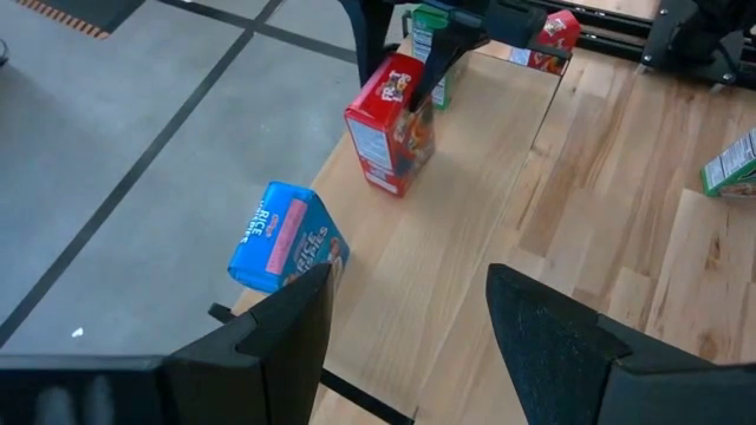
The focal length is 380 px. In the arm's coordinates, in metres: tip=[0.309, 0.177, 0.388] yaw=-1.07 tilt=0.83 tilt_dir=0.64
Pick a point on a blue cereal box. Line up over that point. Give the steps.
Blue cereal box: pixel (292, 240)
Spot straight below the gripper: (436, 366)
Offset right in the picture ≈ -0.090 m
Offset up in the picture ≈ 0.070 m
Picture right, in the arm's axes = (cos(yaw), sin(yaw)) = (cos(-1.07), sin(-1.07)) = (0.480, -0.877)
Picture up, in the arm's axes = (-sin(yaw), cos(yaw)) = (0.877, 0.480)
Move = offset right × picture right + offset up × picture up = -0.090 × (0.480, -0.877) + 0.070 × (0.877, 0.480) = (0.018, 0.113) m
Goal = tip + move = (0.309, 0.177) + (0.018, 0.113) = (0.327, 0.290) m
Distance to move = √(0.018² + 0.113²) = 0.114 m
Lined up before moving (within 0.02 m)? 0.114 ≥ 0.02, so no
